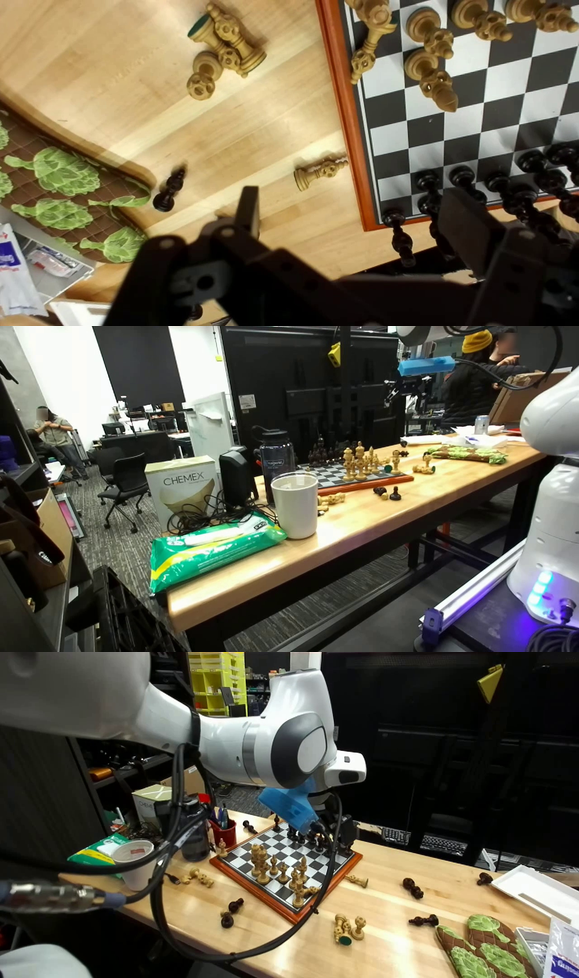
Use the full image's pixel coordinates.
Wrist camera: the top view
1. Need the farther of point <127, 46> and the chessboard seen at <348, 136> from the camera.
The more distant is the chessboard seen at <348, 136>.
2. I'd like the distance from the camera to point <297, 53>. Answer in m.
It's 0.337 meters away.
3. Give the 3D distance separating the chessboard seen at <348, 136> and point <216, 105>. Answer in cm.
It comes to 15.6 centimeters.
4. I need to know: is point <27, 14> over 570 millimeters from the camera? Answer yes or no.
no
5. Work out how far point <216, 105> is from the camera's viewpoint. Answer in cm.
Around 37.4 centimeters.
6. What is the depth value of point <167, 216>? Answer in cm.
Approximately 48.8 centimeters.
